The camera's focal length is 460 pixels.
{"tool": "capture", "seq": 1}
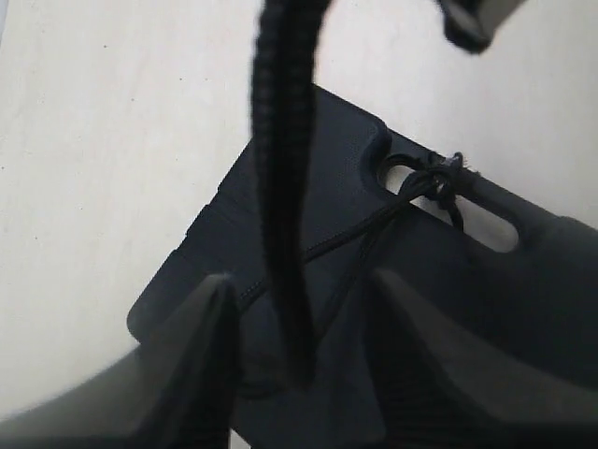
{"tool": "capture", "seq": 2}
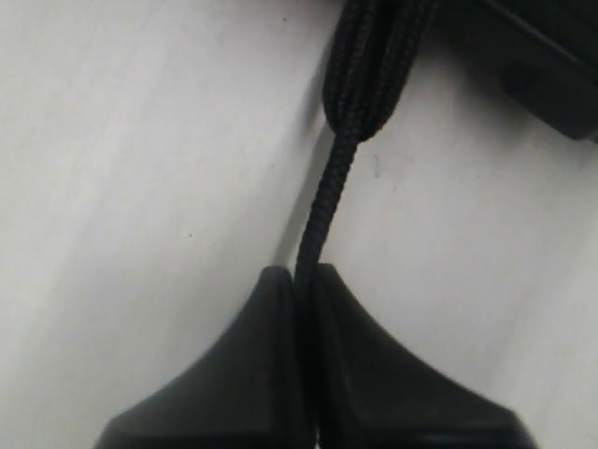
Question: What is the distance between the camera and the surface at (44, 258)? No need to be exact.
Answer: Maybe 149 millimetres.

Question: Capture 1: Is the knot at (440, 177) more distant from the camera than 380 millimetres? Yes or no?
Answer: no

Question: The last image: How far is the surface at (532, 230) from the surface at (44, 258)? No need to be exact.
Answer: Around 165 millimetres.

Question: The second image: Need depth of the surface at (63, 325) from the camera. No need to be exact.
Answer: Roughly 150 millimetres from the viewpoint.

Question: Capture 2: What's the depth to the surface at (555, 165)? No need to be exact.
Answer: Depth: 164 millimetres.

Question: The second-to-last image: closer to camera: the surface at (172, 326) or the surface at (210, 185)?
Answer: Closer: the surface at (172, 326)

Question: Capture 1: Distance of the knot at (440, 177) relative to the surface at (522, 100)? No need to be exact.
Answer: 111 millimetres

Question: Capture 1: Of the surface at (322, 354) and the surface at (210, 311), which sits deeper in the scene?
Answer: That's the surface at (322, 354).

